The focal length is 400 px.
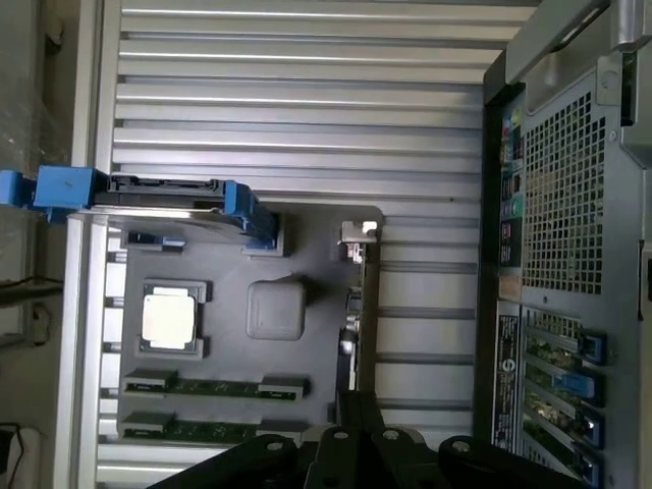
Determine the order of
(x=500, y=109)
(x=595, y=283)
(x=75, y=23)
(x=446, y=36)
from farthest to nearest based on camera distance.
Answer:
1. (x=75, y=23)
2. (x=446, y=36)
3. (x=500, y=109)
4. (x=595, y=283)

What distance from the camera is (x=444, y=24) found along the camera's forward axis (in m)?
0.352

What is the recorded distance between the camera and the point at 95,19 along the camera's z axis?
359 millimetres

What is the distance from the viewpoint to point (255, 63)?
355 mm

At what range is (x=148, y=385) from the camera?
317 mm

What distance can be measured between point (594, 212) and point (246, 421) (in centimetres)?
29.5

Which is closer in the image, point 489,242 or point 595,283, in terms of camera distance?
point 595,283

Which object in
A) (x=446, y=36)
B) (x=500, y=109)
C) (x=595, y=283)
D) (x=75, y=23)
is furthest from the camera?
(x=75, y=23)

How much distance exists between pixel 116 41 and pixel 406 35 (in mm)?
261

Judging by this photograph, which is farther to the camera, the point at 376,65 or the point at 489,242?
the point at 376,65

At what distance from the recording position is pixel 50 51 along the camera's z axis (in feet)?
4.050

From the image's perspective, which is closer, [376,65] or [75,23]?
[376,65]

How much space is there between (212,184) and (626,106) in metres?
0.204

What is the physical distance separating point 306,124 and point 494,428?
0.300 meters

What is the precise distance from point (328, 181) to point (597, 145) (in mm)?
200

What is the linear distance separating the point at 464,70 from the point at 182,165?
26.2 cm

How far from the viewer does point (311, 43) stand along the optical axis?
355 mm

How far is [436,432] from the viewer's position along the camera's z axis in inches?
13.47

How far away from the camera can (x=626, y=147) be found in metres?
0.189

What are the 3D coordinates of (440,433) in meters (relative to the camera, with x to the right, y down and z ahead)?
(0.099, 0.158, 0.342)

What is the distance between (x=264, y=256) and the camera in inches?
12.34

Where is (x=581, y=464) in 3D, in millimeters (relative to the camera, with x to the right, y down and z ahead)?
(136, 114, 210)

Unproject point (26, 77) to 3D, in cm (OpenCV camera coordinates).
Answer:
(-81.9, -47.1, 108.9)
